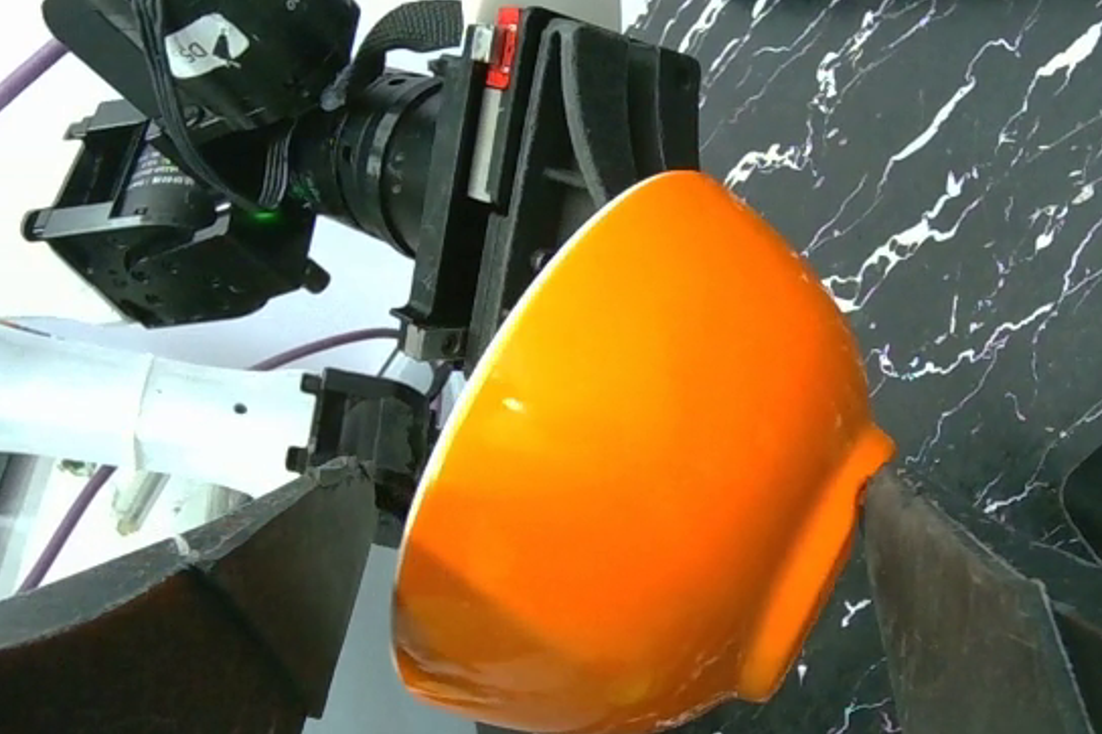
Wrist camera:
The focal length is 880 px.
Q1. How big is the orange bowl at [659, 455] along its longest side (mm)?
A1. 96 mm

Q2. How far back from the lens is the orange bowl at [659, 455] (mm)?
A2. 129 mm

